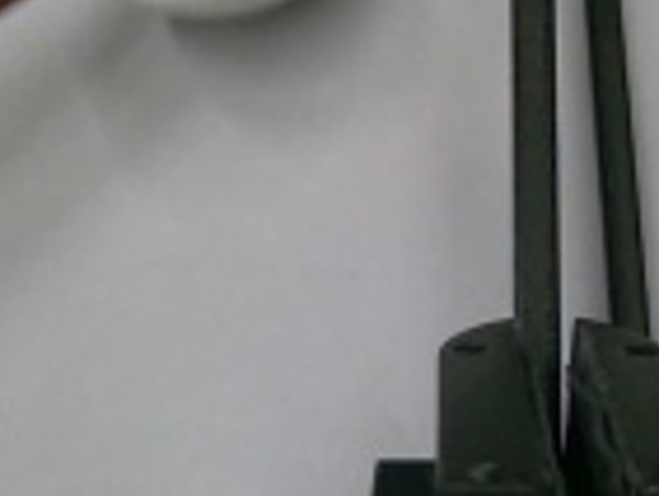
Which is nearer to the camera, would you say: the surface at <586, 367> or the surface at <390, 217>?
=> the surface at <586, 367>
From the camera's point of view, which is nearer: the surface at <446, 315> or the surface at <49, 203>?
=> the surface at <446, 315>
At what distance from the camera does the surface at <422, 124> appear?
=> 15.4 centimetres
Estimate the camera's range to the surface at <567, 208>.
=> 14.2 centimetres
Estimate depth: the surface at <179, 456>.
=> 13.4 centimetres
Could you work out the distance between the surface at <422, 124> and the surface at <446, 315>?
=> 3.2 centimetres
How much distance lies between the surface at <179, 456> and the surface at <390, 217>, point to point?
=> 4.4 centimetres
